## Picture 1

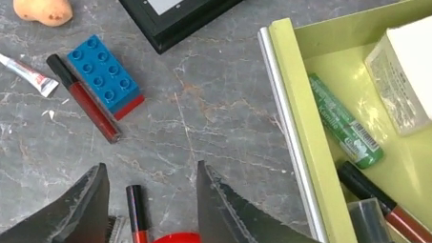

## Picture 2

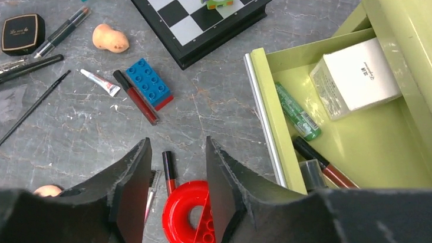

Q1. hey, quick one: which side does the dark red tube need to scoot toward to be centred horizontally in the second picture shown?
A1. right

